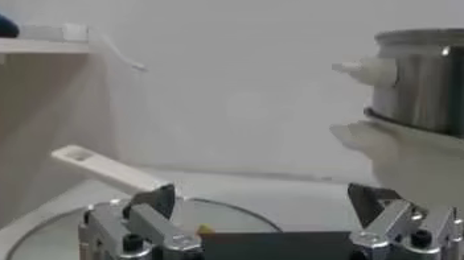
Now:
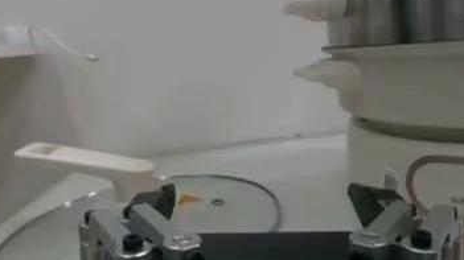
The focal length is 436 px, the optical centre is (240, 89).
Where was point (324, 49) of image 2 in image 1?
[366, 112]
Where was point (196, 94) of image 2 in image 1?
[233, 119]
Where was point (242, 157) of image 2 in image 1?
[266, 192]
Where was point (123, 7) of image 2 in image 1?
[179, 23]
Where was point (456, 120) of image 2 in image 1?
out of view
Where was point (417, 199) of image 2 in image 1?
out of view
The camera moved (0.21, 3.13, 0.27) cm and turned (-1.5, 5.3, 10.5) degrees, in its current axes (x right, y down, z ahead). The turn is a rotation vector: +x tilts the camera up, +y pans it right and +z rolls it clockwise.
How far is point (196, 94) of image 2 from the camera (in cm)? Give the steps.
In image 1: (233, 119)
Lens distortion: small
Without the rotation = (233, 119) rotated by (1.5, -5.3, -10.5) degrees = (197, 112)
Parallax in y = 112 - 94 = 18 px
Pixels from centre = 112 - 89 = 23 px
Depth = (focal length * move down - pixels from centre * move ahead) / parallax = (436 * 3.13 - 23 * 0.27) / 18 = (1364.68 - 6.21) / 18 = 1358.47 / 18 = 75.5 cm
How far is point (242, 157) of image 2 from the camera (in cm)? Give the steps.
In image 1: (266, 192)
Lens distortion: small
Without the rotation = (266, 192) rotated by (1.5, -5.3, -10.5) degrees = (243, 177)
Parallax in y = 177 - 157 = 20 px
Pixels from centre = 177 - 89 = 88 px
Depth = (focal length * move down - pixels from centre * move ahead) / parallax = (436 * 3.13 - 88 * 0.27) / 20 = (1364.68 - 23.76) / 20 = 1340.92 / 20 = 67.0 cm
